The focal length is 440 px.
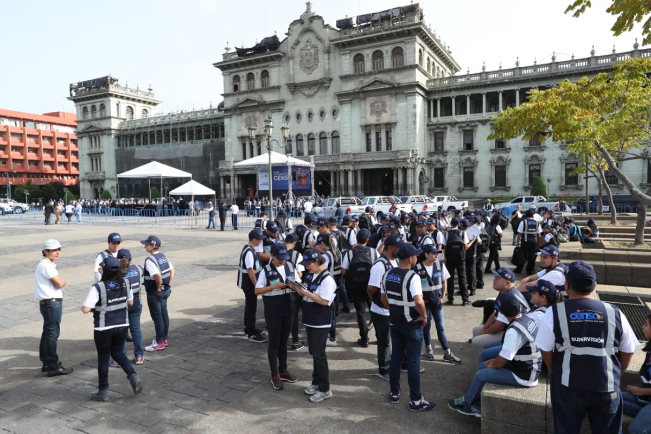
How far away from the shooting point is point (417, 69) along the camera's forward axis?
154 ft

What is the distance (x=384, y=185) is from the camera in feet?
173

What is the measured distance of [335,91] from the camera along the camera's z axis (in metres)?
50.9

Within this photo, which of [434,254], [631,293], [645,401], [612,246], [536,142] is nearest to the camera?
[645,401]

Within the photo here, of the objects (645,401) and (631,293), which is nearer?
(645,401)

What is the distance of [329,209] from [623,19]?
2370 cm

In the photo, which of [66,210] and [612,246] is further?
[66,210]

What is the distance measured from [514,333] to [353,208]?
79.1 feet

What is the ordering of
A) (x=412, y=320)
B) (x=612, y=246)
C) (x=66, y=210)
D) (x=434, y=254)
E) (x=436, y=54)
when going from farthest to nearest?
1. (x=436, y=54)
2. (x=66, y=210)
3. (x=612, y=246)
4. (x=434, y=254)
5. (x=412, y=320)

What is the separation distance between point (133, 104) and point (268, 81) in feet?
111

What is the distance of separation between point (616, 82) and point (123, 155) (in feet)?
238

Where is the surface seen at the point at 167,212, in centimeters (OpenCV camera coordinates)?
(-1323, -34, 3716)

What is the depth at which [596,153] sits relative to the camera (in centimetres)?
1742

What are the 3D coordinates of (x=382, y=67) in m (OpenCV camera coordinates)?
(6.25, -16.48, 48.78)

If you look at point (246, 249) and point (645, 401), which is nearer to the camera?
point (645, 401)

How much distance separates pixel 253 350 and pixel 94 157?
79.9 meters

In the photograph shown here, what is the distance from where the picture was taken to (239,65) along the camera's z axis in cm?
5609

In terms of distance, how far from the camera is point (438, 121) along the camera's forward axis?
49938 millimetres

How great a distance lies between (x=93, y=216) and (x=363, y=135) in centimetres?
2857

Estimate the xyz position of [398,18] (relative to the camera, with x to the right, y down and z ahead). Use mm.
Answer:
(7864, -21370, 47688)

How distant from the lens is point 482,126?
157 feet

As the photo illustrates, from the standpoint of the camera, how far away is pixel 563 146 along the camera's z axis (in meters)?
43.6

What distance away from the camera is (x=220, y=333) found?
7.92 m
